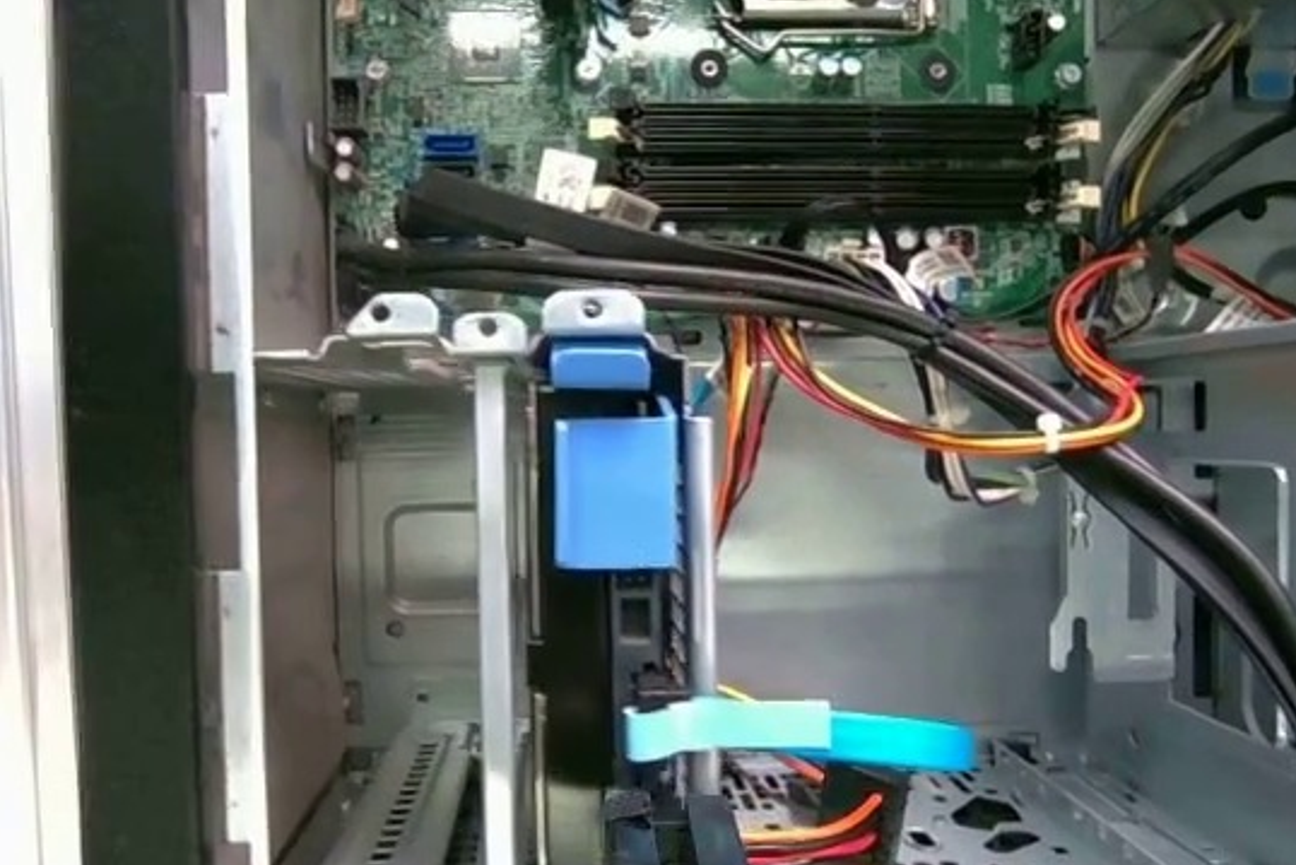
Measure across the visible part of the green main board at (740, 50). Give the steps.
True size: about 24.6 cm
Endpoints: (331, 50), (1085, 50)
Size in the image = 1085 - 331 = 754 px
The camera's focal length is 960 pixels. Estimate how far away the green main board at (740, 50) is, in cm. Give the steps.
Distance = focal length * true size / size in the image = 960 * 24.6 / 754 = 31.3 cm
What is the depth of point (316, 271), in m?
0.283
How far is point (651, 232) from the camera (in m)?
0.234
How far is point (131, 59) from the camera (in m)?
0.143
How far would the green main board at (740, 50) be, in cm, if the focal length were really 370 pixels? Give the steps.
Distance = focal length * true size / size in the image = 370 * 24.6 / 754 = 12.1 cm
